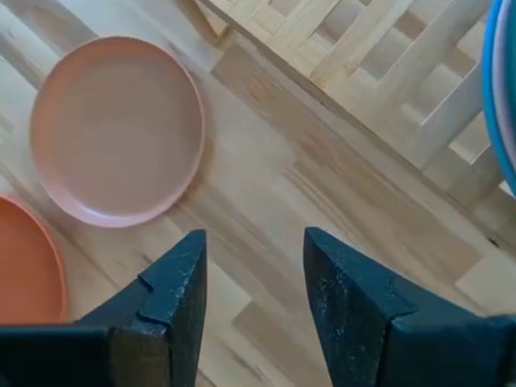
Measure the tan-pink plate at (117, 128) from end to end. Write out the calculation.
Real size ≈ 18.8 cm
Edge pixels: (117, 36), (117, 226)
Size in pixels = 226 - 36 = 190 px
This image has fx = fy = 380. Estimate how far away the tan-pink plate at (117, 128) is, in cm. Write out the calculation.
Depth = focal length · real size / size in pixels = 380 · 18.8 / 190 = 37.6 cm
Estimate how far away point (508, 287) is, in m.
0.315
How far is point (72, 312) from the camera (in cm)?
40.0
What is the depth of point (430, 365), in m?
0.051
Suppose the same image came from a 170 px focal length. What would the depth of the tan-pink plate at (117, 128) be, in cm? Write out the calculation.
Depth = focal length · real size / size in pixels = 170 · 18.8 / 190 = 16.8 cm
